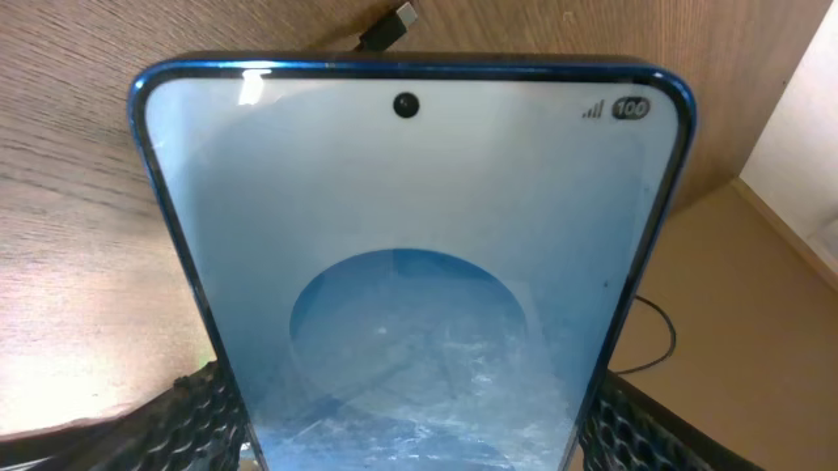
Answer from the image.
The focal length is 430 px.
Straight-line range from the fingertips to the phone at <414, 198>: 2 in.
